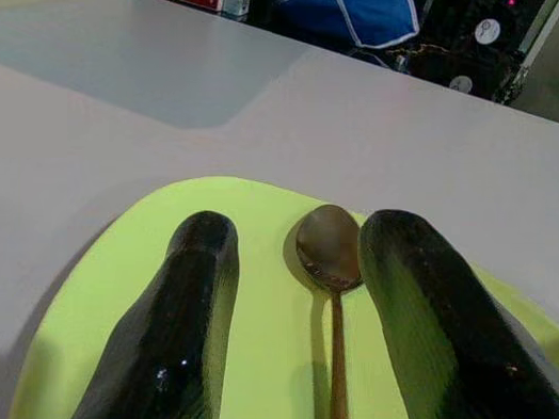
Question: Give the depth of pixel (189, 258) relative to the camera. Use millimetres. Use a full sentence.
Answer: Pixel (189, 258) lies at roughly 81 millimeters from the camera.

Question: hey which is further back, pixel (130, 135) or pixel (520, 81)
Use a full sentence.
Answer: In this photo, of pixel (130, 135) and pixel (520, 81), the more distant one is pixel (520, 81).

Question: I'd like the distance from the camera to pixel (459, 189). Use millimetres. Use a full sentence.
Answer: From the viewpoint of this photo, pixel (459, 189) is 352 millimeters away.

